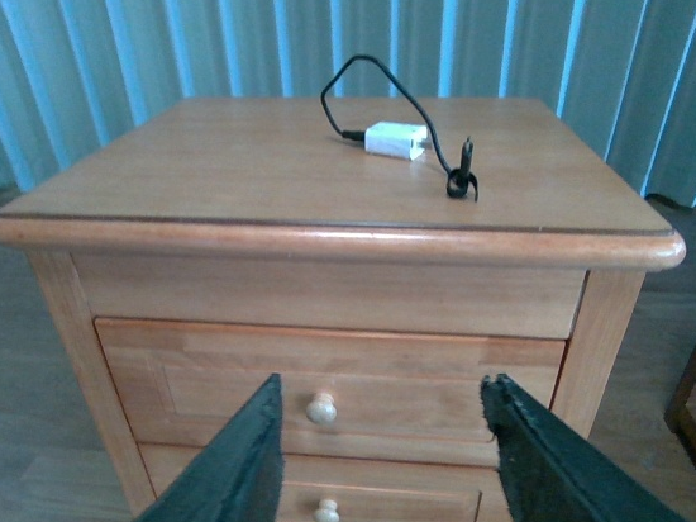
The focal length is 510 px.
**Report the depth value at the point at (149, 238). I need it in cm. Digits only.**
34.7

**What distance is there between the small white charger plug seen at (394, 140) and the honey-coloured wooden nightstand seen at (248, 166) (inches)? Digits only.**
5.2

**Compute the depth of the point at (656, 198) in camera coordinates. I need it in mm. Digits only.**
1595

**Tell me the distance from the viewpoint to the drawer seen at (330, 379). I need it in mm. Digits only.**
416

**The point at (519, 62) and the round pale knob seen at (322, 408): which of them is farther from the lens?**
point at (519, 62)

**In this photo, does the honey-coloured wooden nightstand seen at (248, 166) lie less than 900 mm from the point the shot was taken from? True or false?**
True.

